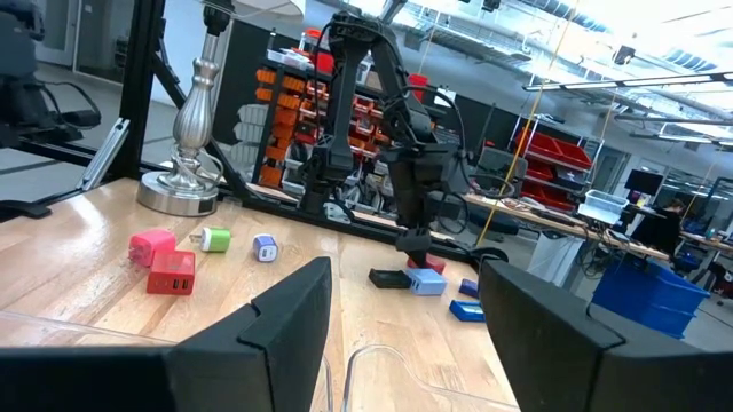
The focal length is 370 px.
dist pixel column 263, row 169 to pixel column 227, row 128?
1: 0.5 meters 2: 0.9 meters 3: 1.4 meters 4: 0.3 meters
-> 1
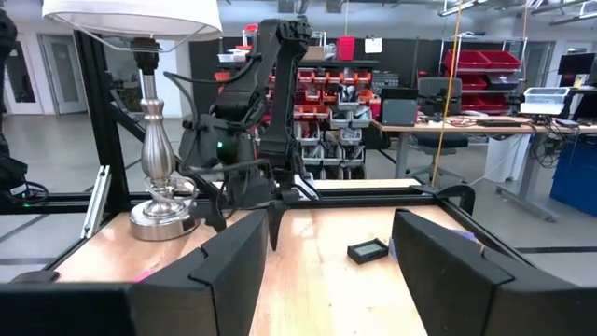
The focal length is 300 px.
dist pixel column 378, row 221 to pixel column 529, row 70?
1: 5.4 meters 2: 9.4 meters
-> 1
